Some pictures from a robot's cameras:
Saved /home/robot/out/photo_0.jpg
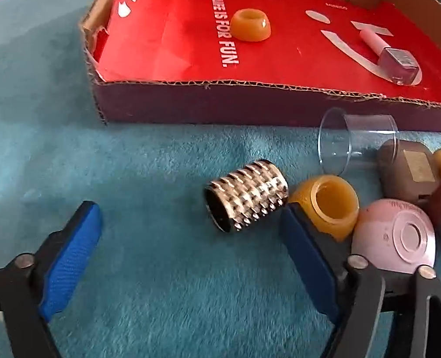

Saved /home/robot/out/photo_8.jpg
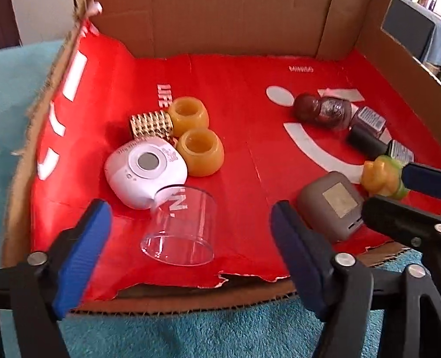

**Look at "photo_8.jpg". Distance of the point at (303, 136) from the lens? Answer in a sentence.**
It's 236 millimetres away.

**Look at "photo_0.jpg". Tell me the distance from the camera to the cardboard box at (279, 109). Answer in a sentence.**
It's about 137 millimetres away.

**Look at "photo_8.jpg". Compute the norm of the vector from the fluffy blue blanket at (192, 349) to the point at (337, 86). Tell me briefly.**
313 millimetres

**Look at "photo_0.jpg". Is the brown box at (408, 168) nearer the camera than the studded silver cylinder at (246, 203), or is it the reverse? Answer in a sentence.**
The closer one is the studded silver cylinder.

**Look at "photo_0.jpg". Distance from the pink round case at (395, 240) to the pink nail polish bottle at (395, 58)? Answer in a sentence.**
They're about 180 millimetres apart.

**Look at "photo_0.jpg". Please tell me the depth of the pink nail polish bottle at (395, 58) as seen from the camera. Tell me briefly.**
About 192 millimetres.

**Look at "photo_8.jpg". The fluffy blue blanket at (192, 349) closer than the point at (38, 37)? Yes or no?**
yes

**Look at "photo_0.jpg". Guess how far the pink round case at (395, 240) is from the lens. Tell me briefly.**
Estimated at 104 millimetres.

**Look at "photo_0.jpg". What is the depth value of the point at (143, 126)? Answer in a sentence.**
The point at (143, 126) sits about 150 millimetres away.

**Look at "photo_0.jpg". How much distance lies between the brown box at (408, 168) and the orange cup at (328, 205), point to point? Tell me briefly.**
~64 millimetres

